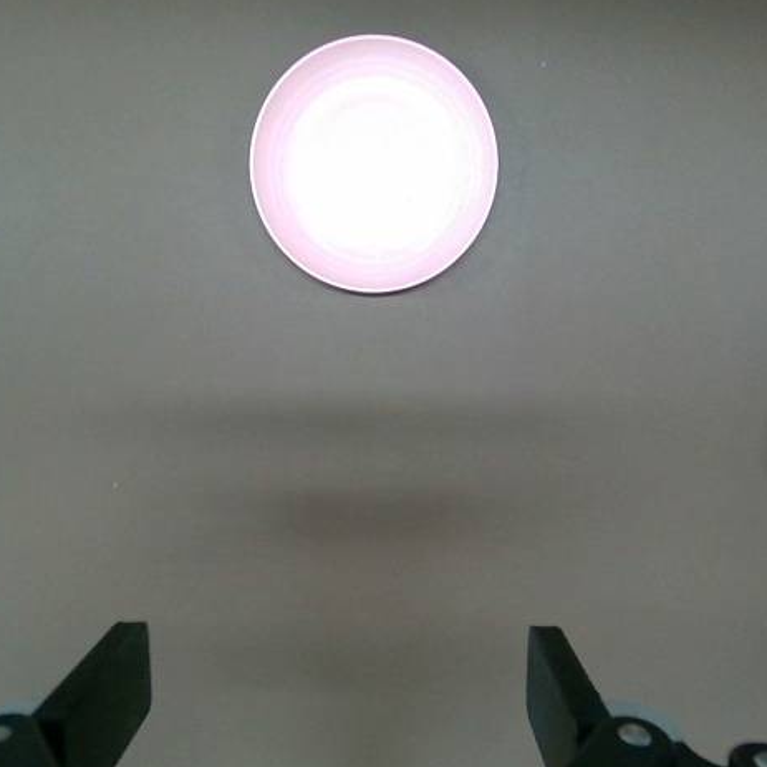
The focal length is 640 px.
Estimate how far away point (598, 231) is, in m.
0.536
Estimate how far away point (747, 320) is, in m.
0.547
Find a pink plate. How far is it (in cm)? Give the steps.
Pixel: (373, 146)
Opposite edges: (284, 74), (462, 252)
Size in the image = √((462 − 284)² + (252 − 74)²) = 252 px
Real size ≈ 19.7 cm
Distance = focal length × real size ÷ size in the image = 640 × 19.7 ÷ 252 = 50.0 cm
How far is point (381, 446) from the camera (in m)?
0.567
